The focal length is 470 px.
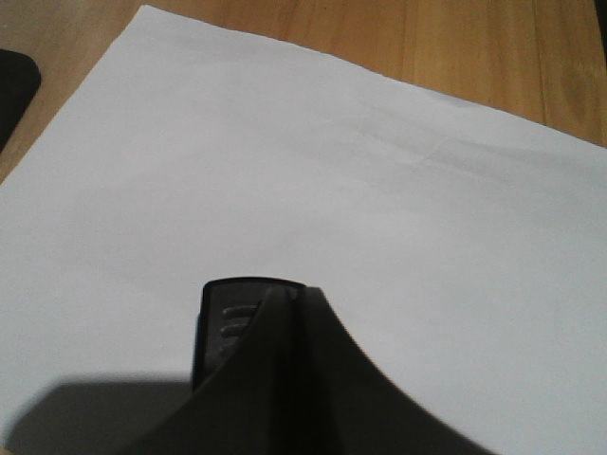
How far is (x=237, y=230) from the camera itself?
0.697 ft

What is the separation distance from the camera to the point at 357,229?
0.213 meters

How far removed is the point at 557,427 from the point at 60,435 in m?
0.184

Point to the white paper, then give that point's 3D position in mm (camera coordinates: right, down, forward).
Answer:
[332,171], at (20, -19, 228)

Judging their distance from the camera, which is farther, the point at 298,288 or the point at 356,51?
the point at 356,51

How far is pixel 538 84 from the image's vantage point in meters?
0.258

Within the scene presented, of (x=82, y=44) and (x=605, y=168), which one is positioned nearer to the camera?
(x=605, y=168)

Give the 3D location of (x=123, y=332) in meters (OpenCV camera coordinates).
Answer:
(-0.067, 0.049, 0.191)

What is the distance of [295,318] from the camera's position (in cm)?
10.1

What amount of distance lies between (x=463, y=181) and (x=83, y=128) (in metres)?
0.187

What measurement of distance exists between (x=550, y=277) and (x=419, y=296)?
59 millimetres

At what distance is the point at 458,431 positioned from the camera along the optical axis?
17.6cm

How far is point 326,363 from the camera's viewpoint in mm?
83

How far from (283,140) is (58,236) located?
11.2 centimetres

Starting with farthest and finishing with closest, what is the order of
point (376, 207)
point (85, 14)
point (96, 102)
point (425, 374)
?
point (85, 14), point (96, 102), point (376, 207), point (425, 374)

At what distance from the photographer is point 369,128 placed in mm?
241

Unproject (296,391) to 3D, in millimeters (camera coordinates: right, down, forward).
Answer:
(1, 37, 95)

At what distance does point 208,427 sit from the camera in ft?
0.210
